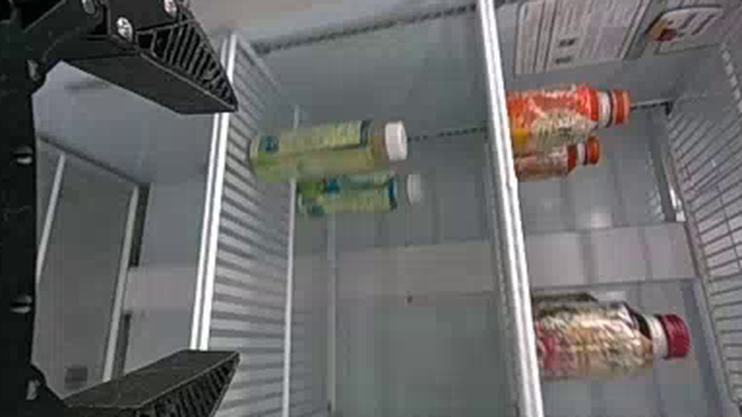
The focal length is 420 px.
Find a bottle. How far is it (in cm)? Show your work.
Pixel: (340, 148)
Opposite edges: (250, 159), (406, 141)
Size in pixels = sqrt((406 - 250)^2 + (159 - 141)^2) = 157 px
Real size: about 17.8 cm
Distance = focal length * real size / size in pixels = 420 * 17.8 / 157 = 47.6 cm
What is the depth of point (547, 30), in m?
0.502
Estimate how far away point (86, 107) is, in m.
0.628
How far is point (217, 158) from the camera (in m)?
0.432
